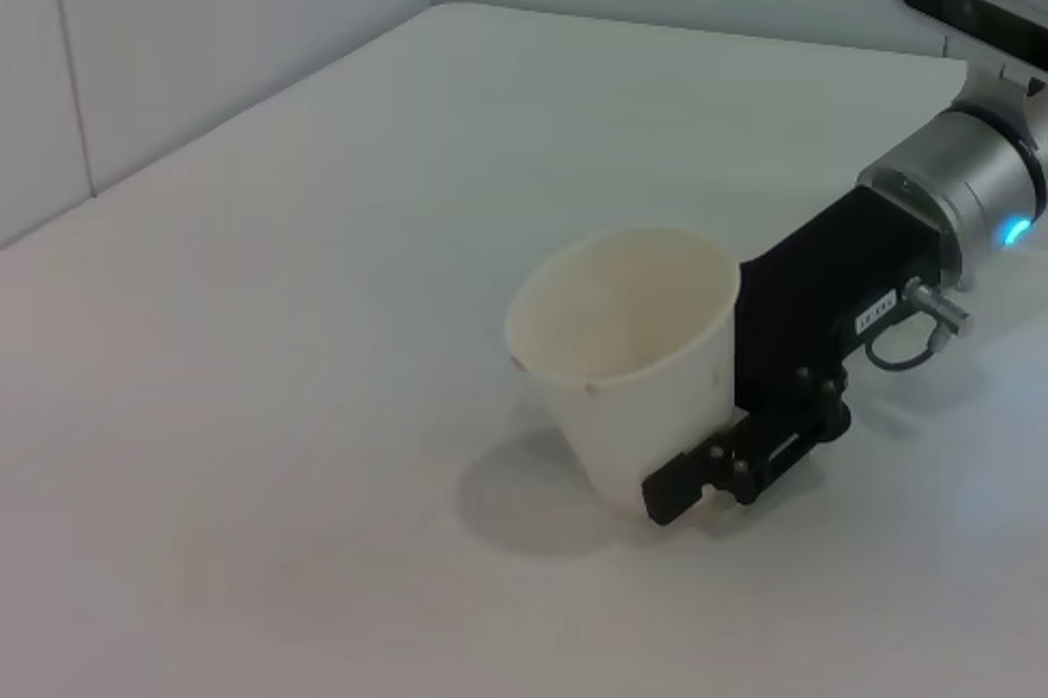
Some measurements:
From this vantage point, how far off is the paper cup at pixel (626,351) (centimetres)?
approximately 44.6 centimetres
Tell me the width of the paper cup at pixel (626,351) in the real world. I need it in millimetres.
approximately 69 millimetres
